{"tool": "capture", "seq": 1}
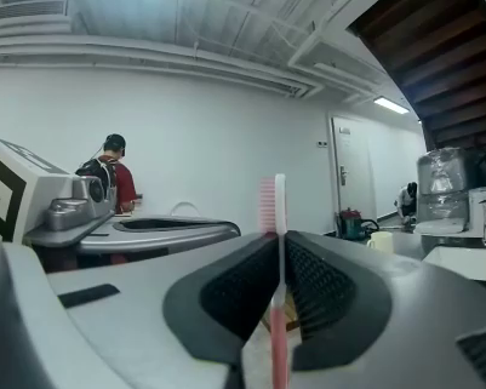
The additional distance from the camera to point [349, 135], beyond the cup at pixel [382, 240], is 7.8 feet.
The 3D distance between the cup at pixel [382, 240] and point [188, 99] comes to 8.1 feet.
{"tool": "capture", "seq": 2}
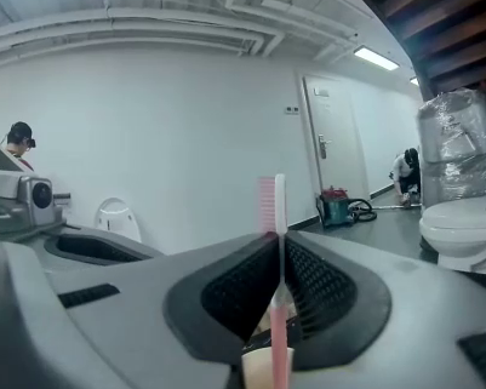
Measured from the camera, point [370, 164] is 8.9 feet away.
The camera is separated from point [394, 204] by 7.4 feet.
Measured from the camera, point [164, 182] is 6.0 feet away.
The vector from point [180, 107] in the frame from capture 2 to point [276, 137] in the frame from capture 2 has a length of 3.8 feet.
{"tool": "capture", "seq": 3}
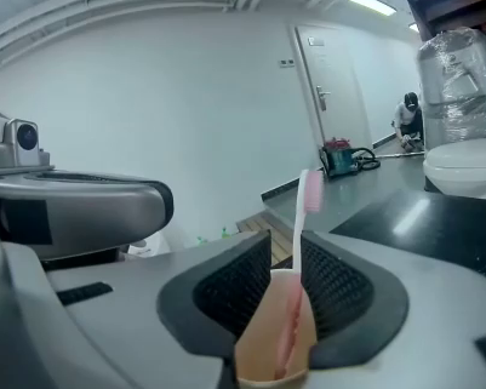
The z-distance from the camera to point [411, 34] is 7.5 feet.
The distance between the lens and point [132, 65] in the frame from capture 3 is 4.8 feet.
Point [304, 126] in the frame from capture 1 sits 8.7 feet from the camera.
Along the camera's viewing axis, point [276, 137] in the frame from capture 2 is 7.0 feet out.
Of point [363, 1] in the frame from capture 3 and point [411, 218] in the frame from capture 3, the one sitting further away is point [363, 1] in the frame from capture 3.
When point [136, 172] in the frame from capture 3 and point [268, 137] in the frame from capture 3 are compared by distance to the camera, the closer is point [136, 172] in the frame from capture 3.
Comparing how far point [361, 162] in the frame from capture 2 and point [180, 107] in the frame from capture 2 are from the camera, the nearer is point [180, 107] in the frame from capture 2.
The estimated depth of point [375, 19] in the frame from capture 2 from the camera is 3.9 feet.
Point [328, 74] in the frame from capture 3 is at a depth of 6.7 feet.
